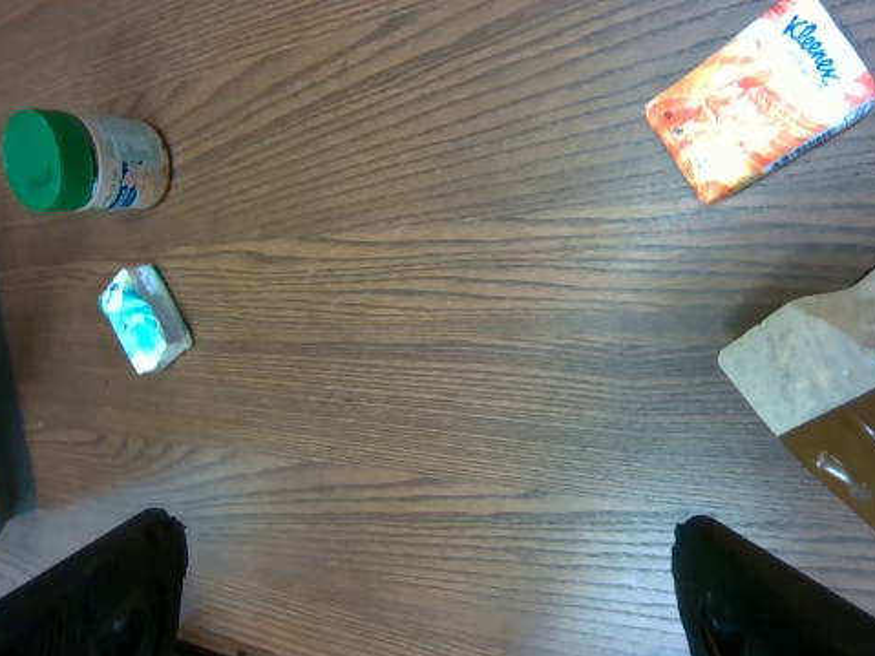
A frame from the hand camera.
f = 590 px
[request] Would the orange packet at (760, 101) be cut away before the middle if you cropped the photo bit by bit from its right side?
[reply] yes
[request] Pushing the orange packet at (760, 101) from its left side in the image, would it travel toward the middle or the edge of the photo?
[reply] the edge
